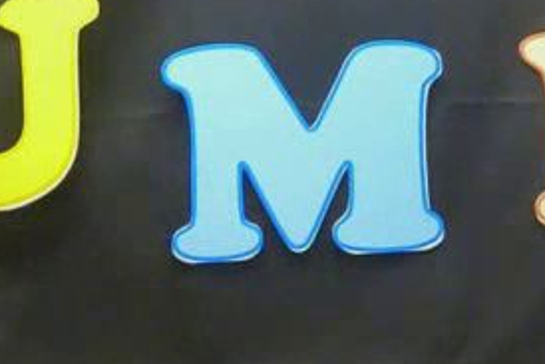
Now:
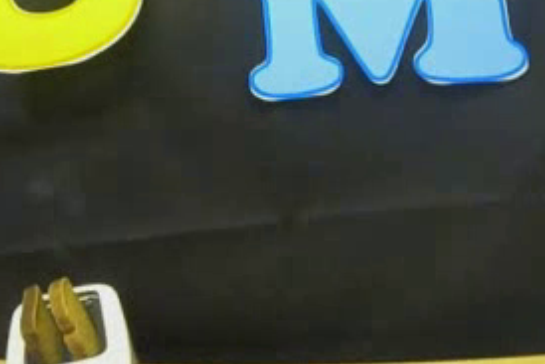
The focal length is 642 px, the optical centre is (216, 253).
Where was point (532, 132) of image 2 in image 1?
[443, 299]
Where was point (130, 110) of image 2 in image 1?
[59, 255]
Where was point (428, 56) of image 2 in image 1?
[346, 226]
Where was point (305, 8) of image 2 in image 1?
[231, 174]
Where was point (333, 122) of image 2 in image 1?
[249, 286]
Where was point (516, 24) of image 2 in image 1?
[435, 195]
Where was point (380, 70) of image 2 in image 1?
[299, 239]
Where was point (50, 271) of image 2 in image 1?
out of view
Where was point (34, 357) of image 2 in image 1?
out of view
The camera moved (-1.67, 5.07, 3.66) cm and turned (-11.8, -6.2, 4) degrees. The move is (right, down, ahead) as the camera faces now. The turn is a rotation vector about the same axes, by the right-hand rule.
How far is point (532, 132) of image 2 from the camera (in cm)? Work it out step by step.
Match in image 1: (443, 299)
Lens distortion: too large to triangulate
Depth by eye ≈ 72.4 cm
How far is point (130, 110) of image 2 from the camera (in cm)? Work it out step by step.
Match in image 1: (59, 255)
Lens distortion: too large to triangulate
Depth by eye ≈ 75.7 cm
